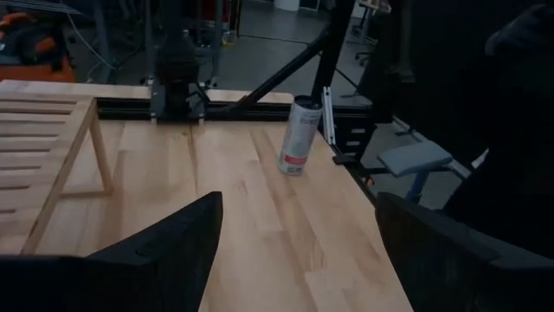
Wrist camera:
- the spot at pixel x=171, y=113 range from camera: 65 centimetres
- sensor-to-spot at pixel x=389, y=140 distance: 266 centimetres
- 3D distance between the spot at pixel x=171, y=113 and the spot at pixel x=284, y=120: 29 centimetres
